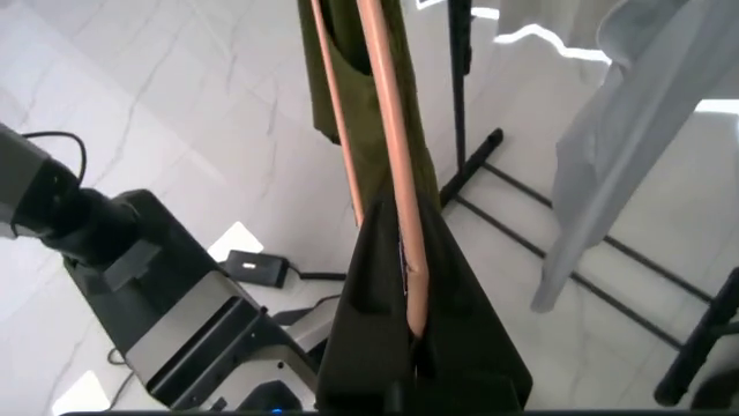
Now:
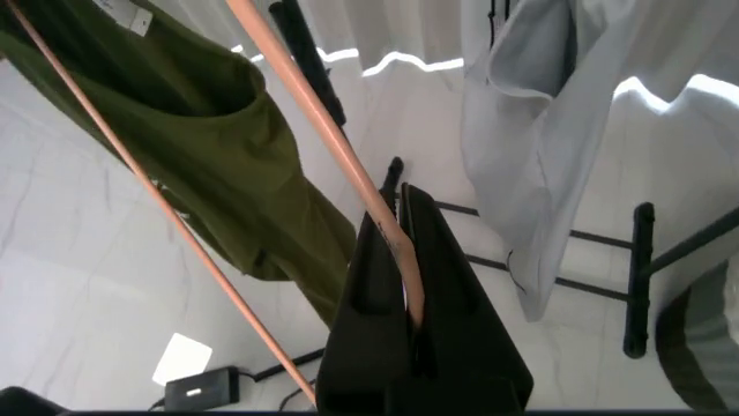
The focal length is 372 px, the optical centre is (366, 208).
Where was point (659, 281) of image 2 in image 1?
[727, 346]
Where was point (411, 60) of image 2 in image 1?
[551, 39]
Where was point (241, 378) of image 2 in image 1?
[290, 271]
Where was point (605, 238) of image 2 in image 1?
[686, 284]
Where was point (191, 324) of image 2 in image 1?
[263, 211]
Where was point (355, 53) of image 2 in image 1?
[495, 15]
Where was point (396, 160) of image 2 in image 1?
[498, 131]
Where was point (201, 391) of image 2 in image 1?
[255, 267]
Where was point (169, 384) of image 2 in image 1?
[232, 252]
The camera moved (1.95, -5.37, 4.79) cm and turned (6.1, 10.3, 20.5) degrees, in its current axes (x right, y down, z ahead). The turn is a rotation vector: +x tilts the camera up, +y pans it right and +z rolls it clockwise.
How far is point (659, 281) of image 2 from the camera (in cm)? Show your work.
In image 1: (727, 346)
Lens distortion: too large to triangulate
Depth ≈ 92.4 cm
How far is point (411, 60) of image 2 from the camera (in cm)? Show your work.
In image 1: (551, 39)
Lens distortion: small
Corrected for the turn = (551, 39) rotated by (-6.1, -10.3, -20.5) degrees = (413, 55)
Disparity in y = 55 - 60 = -5 px, too small to triangulate
Depth ≈ 139.9 cm
